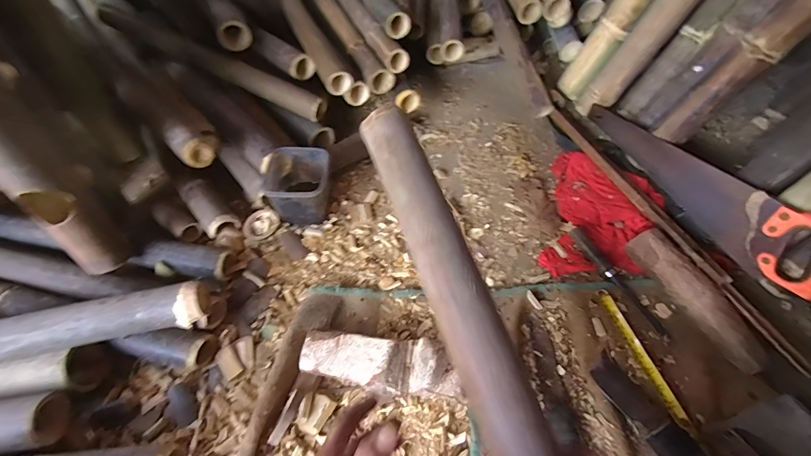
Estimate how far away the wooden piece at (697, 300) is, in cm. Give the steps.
Endpoints: (638, 235), (764, 366)
Actual size: about 30.5 cm
Size in the image = sqrt((764 - 638)^2 + (366 - 235)^2) = 182 px
Focal length: about 370 px
Depth = focal length * actual size / size in the image = 370 * 30.5 / 182 = 62.0 cm
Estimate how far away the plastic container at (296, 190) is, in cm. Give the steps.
Endpoints: (297, 146), (297, 225)
Actual size: about 15.9 cm
Size in the image = 225 - 146 = 79 px
Depth = focal length * actual size / size in the image = 370 * 15.9 / 79 = 74.5 cm
